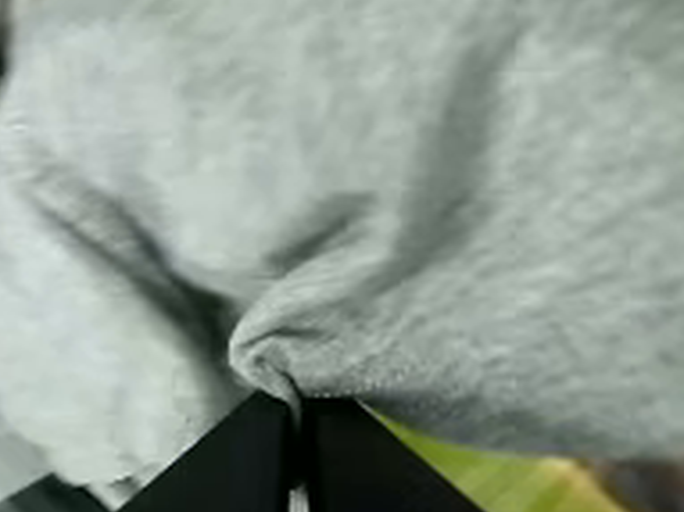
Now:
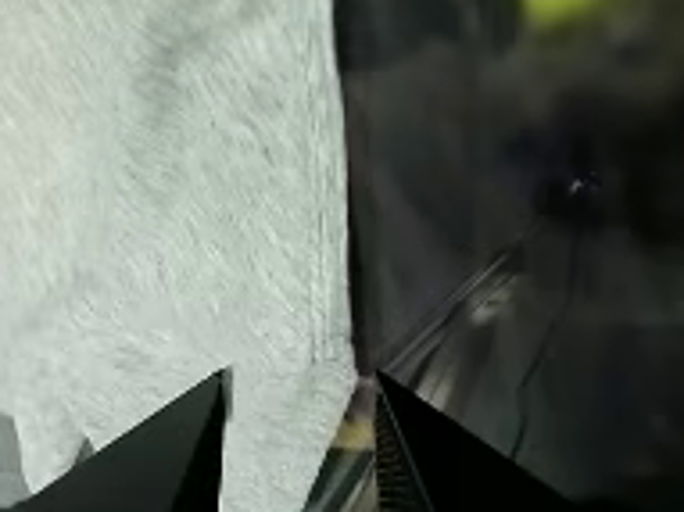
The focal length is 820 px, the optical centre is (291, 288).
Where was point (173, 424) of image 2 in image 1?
on the gripper
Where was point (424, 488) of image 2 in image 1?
on the gripper
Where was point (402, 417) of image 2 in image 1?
on the gripper
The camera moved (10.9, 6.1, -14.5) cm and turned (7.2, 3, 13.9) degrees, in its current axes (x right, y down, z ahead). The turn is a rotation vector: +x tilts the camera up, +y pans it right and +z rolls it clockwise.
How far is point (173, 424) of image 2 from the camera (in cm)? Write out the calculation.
In image 1: it moves with the camera, so can't triangulate
Depth by eye ≈ 16.3 cm
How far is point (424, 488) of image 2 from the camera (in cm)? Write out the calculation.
In image 1: it moves with the camera, so can't triangulate
Depth by eye ≈ 14.8 cm
